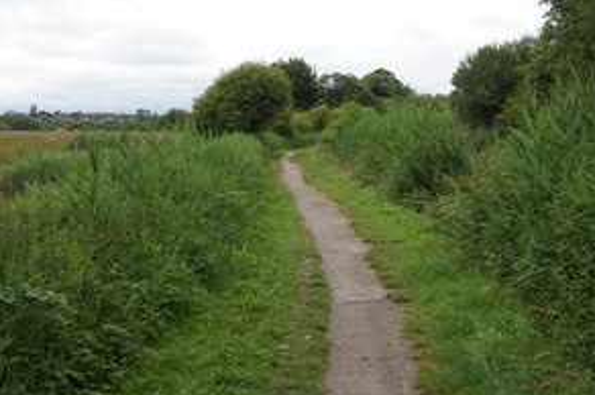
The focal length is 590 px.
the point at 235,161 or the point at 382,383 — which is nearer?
the point at 382,383

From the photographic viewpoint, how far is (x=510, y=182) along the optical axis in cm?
672

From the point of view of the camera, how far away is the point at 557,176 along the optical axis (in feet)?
19.3

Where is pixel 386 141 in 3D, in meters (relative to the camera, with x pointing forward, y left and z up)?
(14.54, -2.24, 1.40)

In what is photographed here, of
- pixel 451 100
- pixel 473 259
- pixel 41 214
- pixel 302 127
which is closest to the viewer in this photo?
pixel 41 214

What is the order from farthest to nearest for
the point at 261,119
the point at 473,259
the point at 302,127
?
1. the point at 302,127
2. the point at 261,119
3. the point at 473,259

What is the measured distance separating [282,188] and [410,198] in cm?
500

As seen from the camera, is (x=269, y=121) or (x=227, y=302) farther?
(x=269, y=121)

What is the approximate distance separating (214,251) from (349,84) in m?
48.8

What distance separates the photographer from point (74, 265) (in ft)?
16.5

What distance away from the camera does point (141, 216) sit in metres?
6.83

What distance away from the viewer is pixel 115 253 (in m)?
5.94

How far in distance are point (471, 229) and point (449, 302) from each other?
1.79 metres

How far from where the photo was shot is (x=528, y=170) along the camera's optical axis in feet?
20.5

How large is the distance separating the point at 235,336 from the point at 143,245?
1.46 meters

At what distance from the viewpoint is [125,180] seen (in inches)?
300

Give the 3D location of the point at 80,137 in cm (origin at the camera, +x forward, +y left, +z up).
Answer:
(874, 305, 86)

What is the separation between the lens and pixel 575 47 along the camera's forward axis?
8911 mm

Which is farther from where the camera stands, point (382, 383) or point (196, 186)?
point (196, 186)

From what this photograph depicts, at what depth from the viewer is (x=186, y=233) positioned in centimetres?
727

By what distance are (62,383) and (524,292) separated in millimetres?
4095

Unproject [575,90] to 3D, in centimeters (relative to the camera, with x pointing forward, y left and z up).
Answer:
(648, -320, 123)

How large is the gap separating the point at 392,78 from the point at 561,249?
6624cm
